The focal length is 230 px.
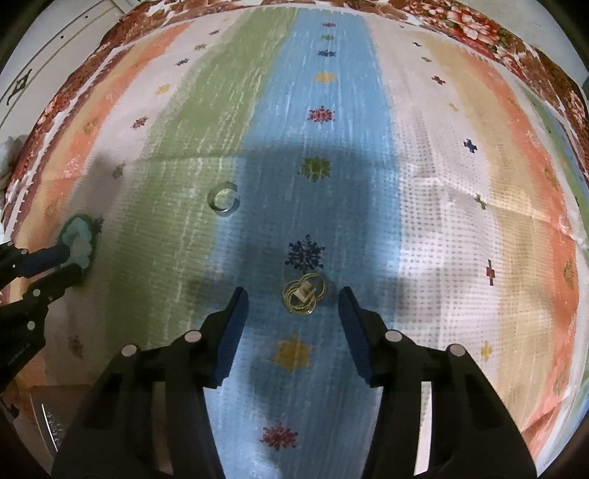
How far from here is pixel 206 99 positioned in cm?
18.1

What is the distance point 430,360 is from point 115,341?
0.196 metres

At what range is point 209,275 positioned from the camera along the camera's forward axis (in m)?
0.131

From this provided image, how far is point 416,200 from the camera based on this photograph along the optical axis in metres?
0.138

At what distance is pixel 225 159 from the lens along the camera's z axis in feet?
0.510

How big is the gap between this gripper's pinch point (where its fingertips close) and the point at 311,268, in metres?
0.021

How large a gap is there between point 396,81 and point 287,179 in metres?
0.172

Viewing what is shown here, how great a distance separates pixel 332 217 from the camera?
138 mm

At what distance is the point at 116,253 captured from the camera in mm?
138

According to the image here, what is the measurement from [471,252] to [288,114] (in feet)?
0.583

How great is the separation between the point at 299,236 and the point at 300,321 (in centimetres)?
5.0

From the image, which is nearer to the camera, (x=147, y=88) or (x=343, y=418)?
(x=343, y=418)

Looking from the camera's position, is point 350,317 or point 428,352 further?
point 350,317

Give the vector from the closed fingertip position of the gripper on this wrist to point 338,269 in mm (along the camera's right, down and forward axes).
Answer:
(24, -18, 0)

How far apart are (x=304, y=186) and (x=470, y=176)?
14.4 cm

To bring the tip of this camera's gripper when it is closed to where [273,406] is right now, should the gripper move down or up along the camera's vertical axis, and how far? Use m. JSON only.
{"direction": "down", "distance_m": 0.063}

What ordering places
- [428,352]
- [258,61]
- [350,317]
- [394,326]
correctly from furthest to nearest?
[258,61] → [394,326] → [350,317] → [428,352]

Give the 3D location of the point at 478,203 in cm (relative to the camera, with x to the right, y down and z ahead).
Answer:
(14.9, -2.8, 13.6)

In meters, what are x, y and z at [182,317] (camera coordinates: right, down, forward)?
(-0.070, 0.049, 0.124)

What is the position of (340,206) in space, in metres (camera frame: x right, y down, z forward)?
(0.029, -0.020, 0.140)

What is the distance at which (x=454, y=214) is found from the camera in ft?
0.439

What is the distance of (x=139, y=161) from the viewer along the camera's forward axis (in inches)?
6.42

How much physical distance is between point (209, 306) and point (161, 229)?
67 millimetres

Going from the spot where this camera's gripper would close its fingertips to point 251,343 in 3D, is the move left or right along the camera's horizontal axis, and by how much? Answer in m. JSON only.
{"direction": "left", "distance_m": 0.026}

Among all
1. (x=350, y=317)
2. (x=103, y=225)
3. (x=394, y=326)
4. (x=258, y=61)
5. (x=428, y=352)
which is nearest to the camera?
(x=428, y=352)

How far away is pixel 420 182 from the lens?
5.60 inches
